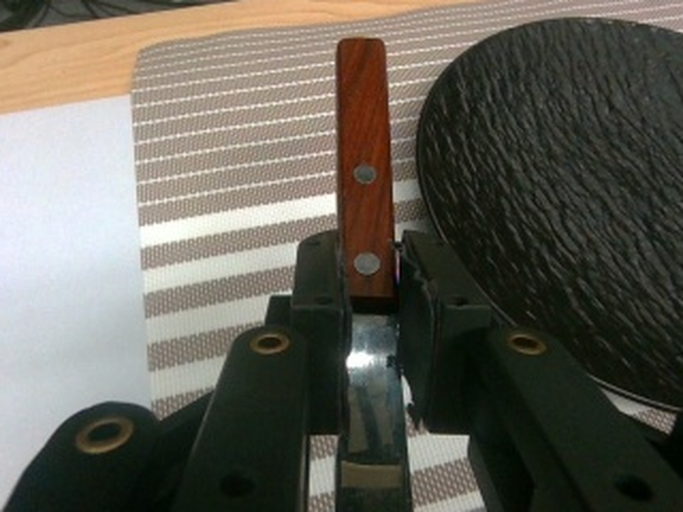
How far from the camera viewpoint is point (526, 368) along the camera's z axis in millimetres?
68

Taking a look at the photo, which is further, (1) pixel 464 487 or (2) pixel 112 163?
(2) pixel 112 163

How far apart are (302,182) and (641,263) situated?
0.155 metres

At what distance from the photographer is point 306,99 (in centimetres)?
25.0

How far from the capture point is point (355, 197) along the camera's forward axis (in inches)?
3.89

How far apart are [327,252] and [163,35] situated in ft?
0.889

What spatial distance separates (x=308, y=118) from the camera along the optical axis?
0.244 m

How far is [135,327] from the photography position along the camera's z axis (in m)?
0.187

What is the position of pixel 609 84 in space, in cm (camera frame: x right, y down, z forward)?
(14.0, -9.0, 24.6)

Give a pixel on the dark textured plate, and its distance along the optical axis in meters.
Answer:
[609,180], 0.223 meters

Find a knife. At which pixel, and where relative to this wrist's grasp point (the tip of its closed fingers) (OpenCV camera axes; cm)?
(361, 203), offset (-0.2, -1.9, -1.5)

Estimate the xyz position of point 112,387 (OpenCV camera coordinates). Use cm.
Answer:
(-8.9, 5.1, 17.5)

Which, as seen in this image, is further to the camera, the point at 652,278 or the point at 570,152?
the point at 570,152

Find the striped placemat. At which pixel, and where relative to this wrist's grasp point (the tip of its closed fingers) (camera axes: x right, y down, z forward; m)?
(227, 203), offset (-0.060, -0.032, 0.103)

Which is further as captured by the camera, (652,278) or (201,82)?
(201,82)

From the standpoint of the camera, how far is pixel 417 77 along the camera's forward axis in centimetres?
26.1

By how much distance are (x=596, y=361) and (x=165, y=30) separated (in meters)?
0.308

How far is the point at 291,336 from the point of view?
75 millimetres

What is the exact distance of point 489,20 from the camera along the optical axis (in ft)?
0.988

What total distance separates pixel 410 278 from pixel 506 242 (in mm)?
122
